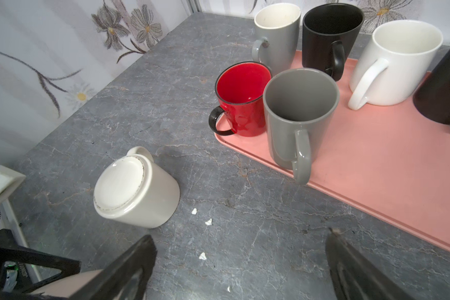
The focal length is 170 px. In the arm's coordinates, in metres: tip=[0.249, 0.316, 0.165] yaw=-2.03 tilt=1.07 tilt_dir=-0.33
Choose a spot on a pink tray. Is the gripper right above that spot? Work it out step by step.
Pink tray: pixel (385, 185)
Going straight down, the gripper lands at: (264, 258)
Offset right in the image ≈ 0.169 m
Offset up in the image ≈ 0.077 m
Image right, in the arm's axes = (cos(yaw), sin(yaw)) = (cos(-2.03), sin(-2.03)) = (-0.443, -0.896)
Image up, in the arm's axes = (-sin(yaw), cos(yaw)) = (0.896, -0.443)
Move = offset right · image right + offset up · image up = 0.169 · (-0.443, -0.896) + 0.077 · (0.896, -0.443) = (-0.006, -0.186) m
New position = tip + move = (0.249, 0.316) + (-0.006, -0.186) = (0.243, 0.130) m
Distance to move = √((-0.006)² + (-0.186)²) = 0.186 m
Lined up (within 0.02 m)? 0.186 ≥ 0.02, so no
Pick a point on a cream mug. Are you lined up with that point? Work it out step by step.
Cream mug: pixel (131, 190)
Going straight down, the gripper lands at: (264, 258)
Offset right in the image ≈ -0.150 m
Offset up in the image ≈ 0.066 m
Image right, in the arm's axes = (cos(yaw), sin(yaw)) = (cos(-2.03), sin(-2.03)) = (-0.443, -0.896)
Image up, in the arm's axes = (-sin(yaw), cos(yaw)) = (0.896, -0.443)
Move = offset right · image right + offset up · image up = -0.150 · (-0.443, -0.896) + 0.066 · (0.896, -0.443) = (0.126, 0.105) m
New position = tip + move = (0.249, 0.316) + (0.126, 0.105) = (0.375, 0.421) m
Distance to move = √(0.126² + 0.105²) = 0.164 m
Lined up (within 0.02 m)? 0.164 ≥ 0.02, so no
